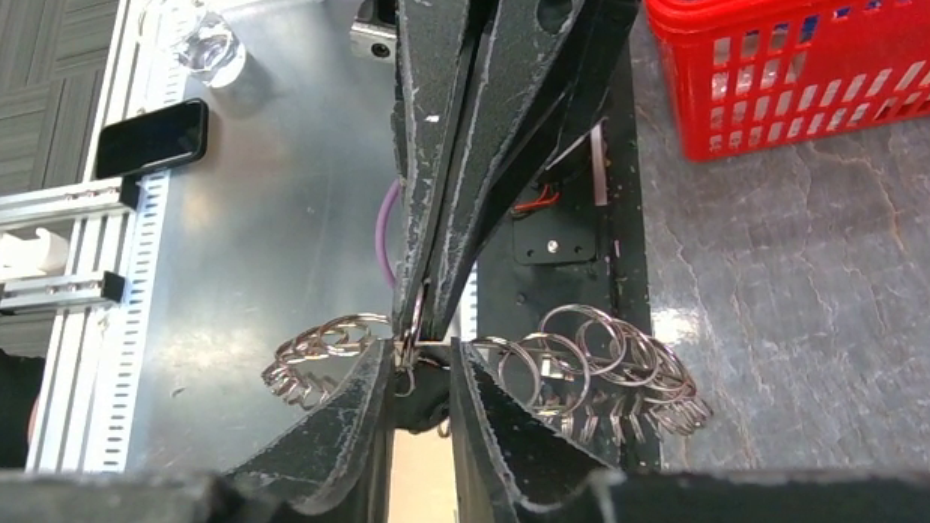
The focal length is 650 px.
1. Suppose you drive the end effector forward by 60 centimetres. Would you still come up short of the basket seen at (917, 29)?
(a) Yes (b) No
(b)
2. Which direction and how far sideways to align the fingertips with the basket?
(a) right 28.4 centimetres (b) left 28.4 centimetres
(a)
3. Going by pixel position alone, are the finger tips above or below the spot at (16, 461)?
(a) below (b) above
(b)
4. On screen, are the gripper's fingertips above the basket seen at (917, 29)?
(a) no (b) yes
(a)
